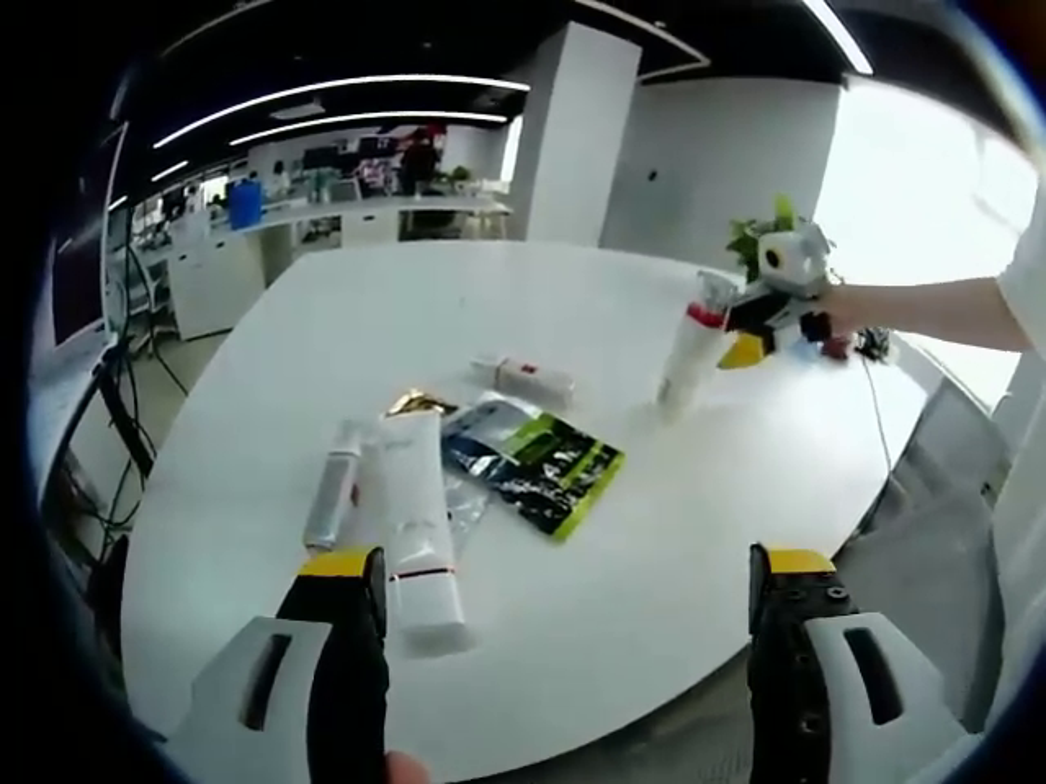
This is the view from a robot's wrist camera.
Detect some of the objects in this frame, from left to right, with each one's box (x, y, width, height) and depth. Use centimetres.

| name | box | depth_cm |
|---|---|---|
| white desk | [123, 242, 764, 539] | 17.9 |
| white desk | [240, 196, 272, 36] | 193.0 |
| white squeeze tube | [302, 420, 61, 130] | 19.4 |
| black monitor | [302, 145, 38, 25] | 307.8 |
| black monitor | [337, 152, 24, 24] | 322.7 |
| black monitor | [358, 136, 41, 22] | 318.8 |
| white squeeze tube | [379, 410, 90, 245] | 15.7 |
| gold foil wrapper | [384, 389, 75, 27] | 33.4 |
| black green snack bag | [441, 394, 183, 147] | 28.5 |

